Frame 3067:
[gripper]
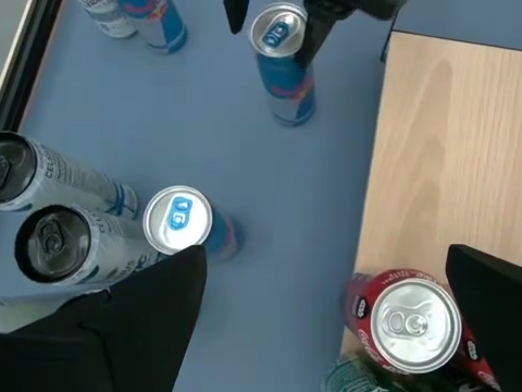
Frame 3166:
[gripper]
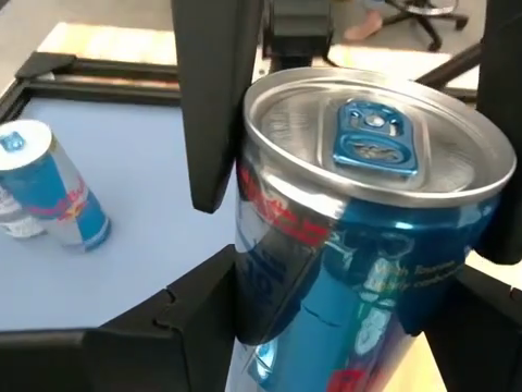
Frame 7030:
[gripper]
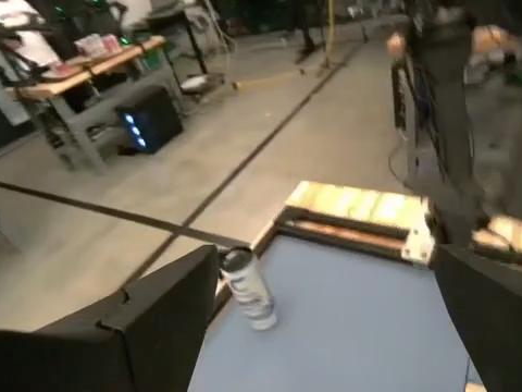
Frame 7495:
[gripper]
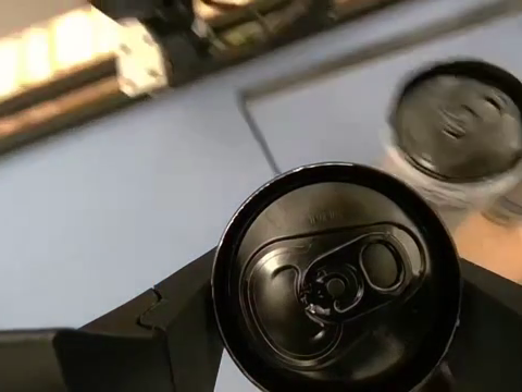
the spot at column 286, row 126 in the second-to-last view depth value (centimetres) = 311.5
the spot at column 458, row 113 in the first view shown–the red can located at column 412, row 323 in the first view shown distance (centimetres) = 24.7
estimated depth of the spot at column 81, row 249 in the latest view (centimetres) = 38.9
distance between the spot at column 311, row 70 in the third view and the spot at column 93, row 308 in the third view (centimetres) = 431.7
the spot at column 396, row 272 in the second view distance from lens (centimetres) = 6.0
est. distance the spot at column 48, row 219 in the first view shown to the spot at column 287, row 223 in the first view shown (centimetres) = 22.3
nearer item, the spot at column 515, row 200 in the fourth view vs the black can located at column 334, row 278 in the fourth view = black can located at column 334, row 278 in the fourth view
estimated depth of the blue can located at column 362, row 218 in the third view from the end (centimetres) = 5.5
